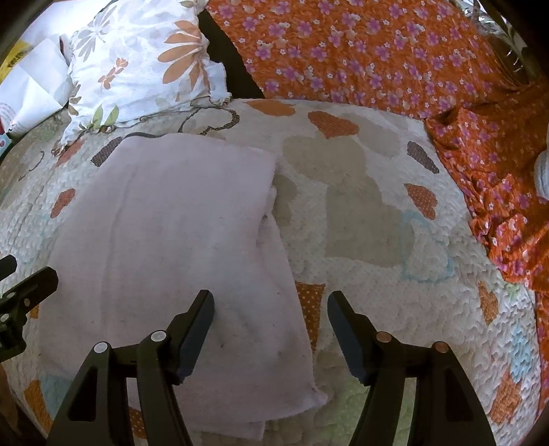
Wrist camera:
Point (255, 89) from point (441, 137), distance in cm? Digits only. 41.8
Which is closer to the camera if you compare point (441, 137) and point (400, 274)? point (400, 274)
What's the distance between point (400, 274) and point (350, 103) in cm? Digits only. 39.9
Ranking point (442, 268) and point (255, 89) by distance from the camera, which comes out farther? point (255, 89)
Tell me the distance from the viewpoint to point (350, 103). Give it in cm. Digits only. 40.9
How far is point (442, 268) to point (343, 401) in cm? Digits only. 17.7
